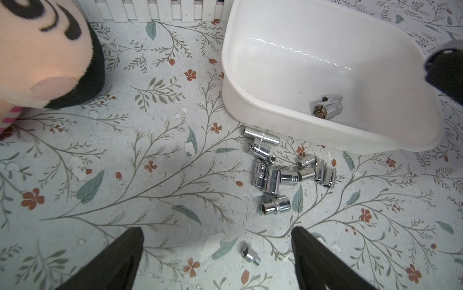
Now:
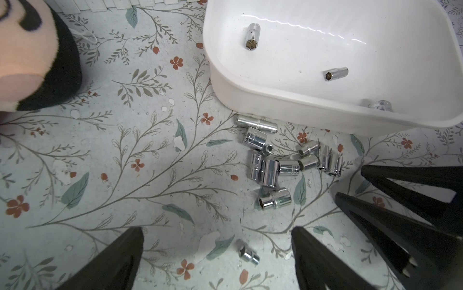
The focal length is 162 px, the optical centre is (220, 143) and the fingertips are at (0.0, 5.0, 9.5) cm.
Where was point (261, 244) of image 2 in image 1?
[261, 247]
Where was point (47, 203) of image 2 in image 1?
[62, 197]
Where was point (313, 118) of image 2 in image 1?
[311, 135]
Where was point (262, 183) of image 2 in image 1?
[265, 190]
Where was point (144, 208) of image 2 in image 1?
[155, 207]
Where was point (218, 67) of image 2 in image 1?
[232, 82]
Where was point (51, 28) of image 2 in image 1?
[87, 38]
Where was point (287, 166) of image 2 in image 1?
[287, 175]
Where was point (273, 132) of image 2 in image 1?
[275, 144]
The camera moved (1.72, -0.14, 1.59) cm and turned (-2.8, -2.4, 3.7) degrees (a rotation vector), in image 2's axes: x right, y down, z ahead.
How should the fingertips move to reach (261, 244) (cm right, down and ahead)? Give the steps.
Match in image 1: (261, 247)
Lens distortion: small
Corrected for the turn = (261, 247) rotated by (2.8, 2.4, -3.7) degrees = (273, 234)
Parallax in x = 273 - 261 = 12 px
Pixels from centre = 273 - 220 = 53 px
Depth = (focal length · move right - pixels from centre · move ahead) / parallax = (162 · 1.72 - 53 · 1.59) / 12 = (278.64 - 84.27) / 12 = 194.37 / 12 = 16.2 cm
Right of the camera ≈ 4.0 cm
Down from the camera ≈ 9.5 cm
From the fingertips = (right, down, depth) - fingertips = (4.0, 9.5, 16.2) - (0.0, 5.0, 9.5) = (4.0, 4.5, 6.7) cm
Between the fingers? no
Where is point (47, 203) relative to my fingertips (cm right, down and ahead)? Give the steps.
Match in image 1: (62, 197)
Lens distortion: small
Corrected for the turn = (62, 197) rotated by (2.8, 2.4, -3.7) degrees = (80, 196)
Parallax in x = 80 - 47 = 33 px
Pixels from centre = 80 - 220 = -140 px
Depth = (focal length · move right - pixels from centre · move ahead) / parallax = (162 · 1.72 - (-140) · 1.59) / 33 = (278.64 - (-222.6)) / 33 = 501.24 / 33 = 15.2 cm
Right of the camera ≈ -16.3 cm
Down from the camera ≈ 5.3 cm
From the fingertips = (right, down, depth) - fingertips = (-16.3, 5.3, 15.2) - (0.0, 5.0, 9.5) = (-16.3, 0.3, 5.7) cm
Between the fingers? no
